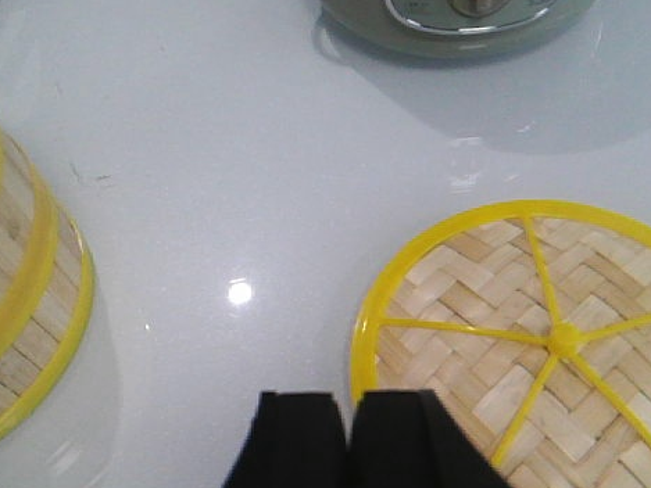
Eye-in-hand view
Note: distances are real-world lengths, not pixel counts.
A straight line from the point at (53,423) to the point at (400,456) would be 0.35 m long.
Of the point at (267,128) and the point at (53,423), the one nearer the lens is the point at (53,423).
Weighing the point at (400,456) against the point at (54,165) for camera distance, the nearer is the point at (400,456).
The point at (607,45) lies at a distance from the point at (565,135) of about 0.10 m.
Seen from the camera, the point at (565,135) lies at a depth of 0.48 m.
